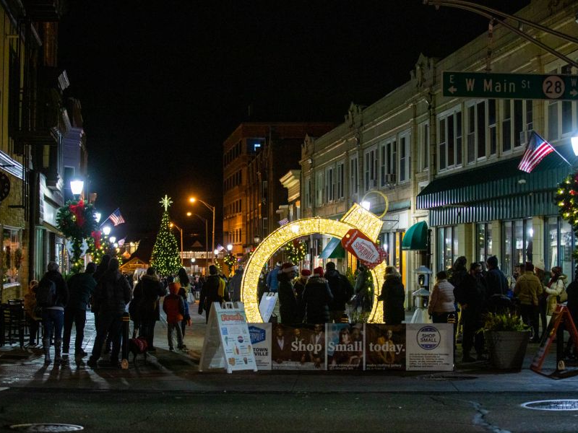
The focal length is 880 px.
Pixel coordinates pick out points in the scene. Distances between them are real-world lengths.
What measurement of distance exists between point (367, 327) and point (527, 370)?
282cm

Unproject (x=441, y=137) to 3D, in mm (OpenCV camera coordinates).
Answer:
(5497, -2846, 31748)

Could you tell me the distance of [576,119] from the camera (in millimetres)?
21867

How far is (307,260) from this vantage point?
54590 millimetres

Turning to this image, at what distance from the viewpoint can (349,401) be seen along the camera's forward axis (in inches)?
468

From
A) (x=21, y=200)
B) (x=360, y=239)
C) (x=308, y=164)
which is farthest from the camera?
(x=308, y=164)

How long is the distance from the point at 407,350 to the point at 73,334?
11407 millimetres

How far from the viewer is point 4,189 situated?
61.8ft

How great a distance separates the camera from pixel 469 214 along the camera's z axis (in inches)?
1100

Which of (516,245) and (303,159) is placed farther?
(303,159)

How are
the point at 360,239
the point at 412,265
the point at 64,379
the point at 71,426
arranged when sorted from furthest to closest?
the point at 412,265, the point at 360,239, the point at 64,379, the point at 71,426

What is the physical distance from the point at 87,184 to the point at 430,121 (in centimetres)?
4074

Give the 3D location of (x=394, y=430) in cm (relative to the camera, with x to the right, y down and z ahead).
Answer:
(116, 234, 964)

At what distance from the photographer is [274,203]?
2911 inches

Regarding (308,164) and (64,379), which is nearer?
(64,379)

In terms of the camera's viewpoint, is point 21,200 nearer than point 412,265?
Yes

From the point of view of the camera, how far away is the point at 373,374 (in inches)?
582

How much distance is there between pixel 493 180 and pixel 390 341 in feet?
37.0

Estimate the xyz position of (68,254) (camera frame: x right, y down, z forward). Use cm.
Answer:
(-1012, 174, 4066)

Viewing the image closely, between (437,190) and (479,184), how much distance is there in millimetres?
4177

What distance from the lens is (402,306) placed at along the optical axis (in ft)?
56.6

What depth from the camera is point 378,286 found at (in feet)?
68.0

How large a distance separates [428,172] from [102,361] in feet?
62.1
